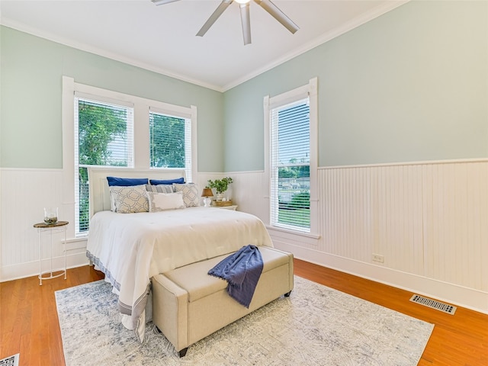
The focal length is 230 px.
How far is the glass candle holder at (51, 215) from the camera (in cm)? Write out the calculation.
Opposite edges: (50, 208), (50, 224)
True span ≈ 19.6 cm
Span in the image = 224 - 208 = 16 px
Depth = focal length × true span / span in the image = 230 × 19.6 / 16 = 281.8 cm
